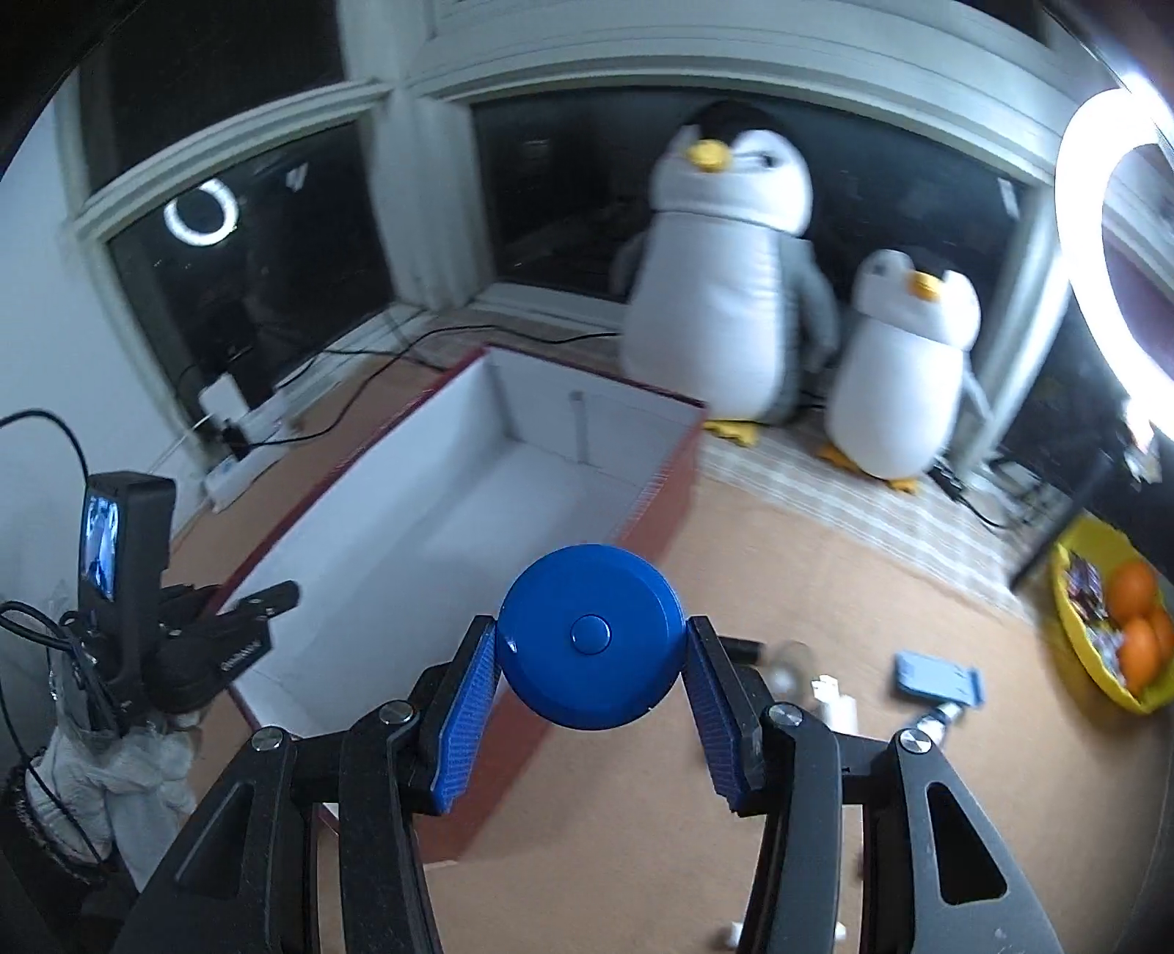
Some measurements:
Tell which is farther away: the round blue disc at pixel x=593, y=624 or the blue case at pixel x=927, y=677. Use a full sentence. Of the round blue disc at pixel x=593, y=624 and the blue case at pixel x=927, y=677, the more distant from the viewpoint is the blue case.
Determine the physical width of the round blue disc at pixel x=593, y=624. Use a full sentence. The real width of the round blue disc at pixel x=593, y=624 is roughly 47 millimeters.
